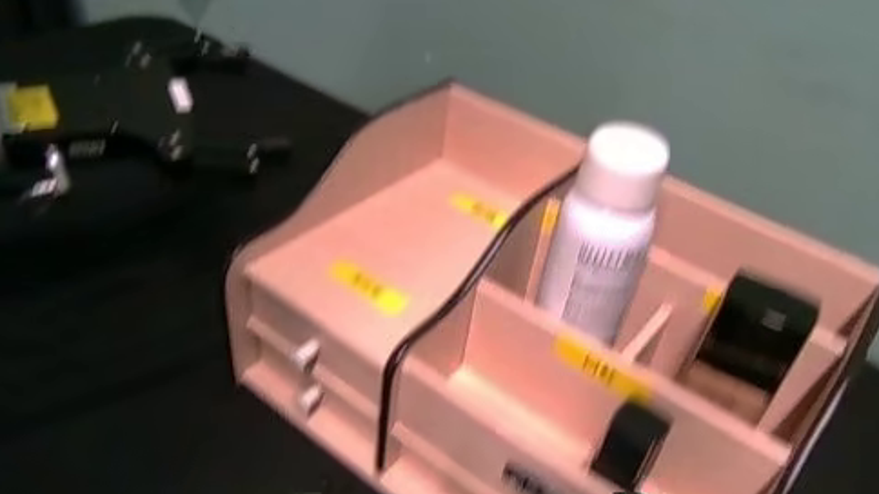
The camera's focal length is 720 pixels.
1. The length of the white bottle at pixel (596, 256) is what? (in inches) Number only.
3.8
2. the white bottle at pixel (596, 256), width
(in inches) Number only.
1.6
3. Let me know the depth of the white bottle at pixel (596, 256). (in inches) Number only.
12.4
